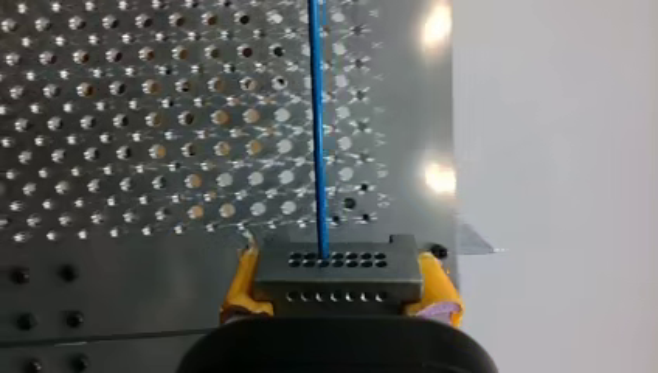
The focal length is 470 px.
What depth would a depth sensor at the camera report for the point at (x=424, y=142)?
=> Depth: 30.7 cm.
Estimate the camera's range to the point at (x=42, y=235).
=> 29.8 cm or so.
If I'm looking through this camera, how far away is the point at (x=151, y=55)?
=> Looks like 29.2 cm.
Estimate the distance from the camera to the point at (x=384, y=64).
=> The camera is 30.1 cm from the point at (x=384, y=64).
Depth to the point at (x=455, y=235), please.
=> It's 31.4 cm away.
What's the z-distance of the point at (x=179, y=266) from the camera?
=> It's 30.5 cm away.
